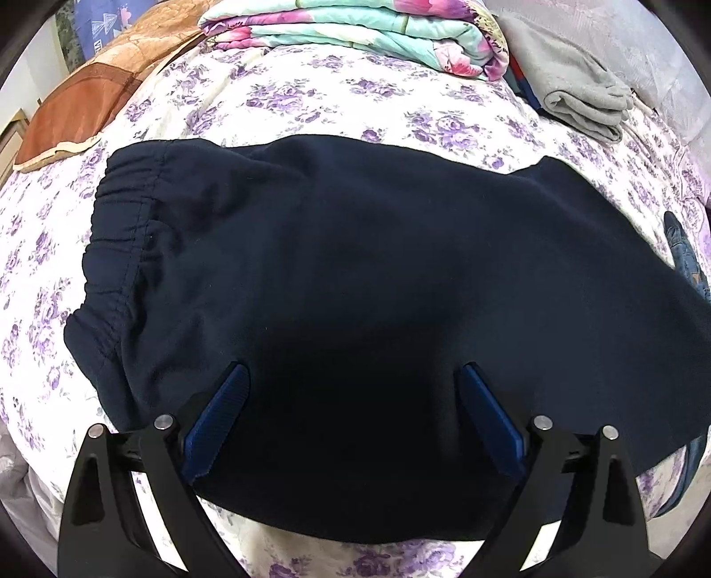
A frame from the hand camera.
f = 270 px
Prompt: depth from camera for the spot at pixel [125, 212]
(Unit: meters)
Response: 0.099

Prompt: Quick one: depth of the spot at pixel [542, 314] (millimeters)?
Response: 111

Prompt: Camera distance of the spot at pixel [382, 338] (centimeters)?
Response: 10.7

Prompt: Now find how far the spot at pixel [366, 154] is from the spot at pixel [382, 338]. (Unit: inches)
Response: 3.5

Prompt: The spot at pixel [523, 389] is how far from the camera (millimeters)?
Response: 102

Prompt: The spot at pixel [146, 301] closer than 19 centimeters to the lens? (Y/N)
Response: Y

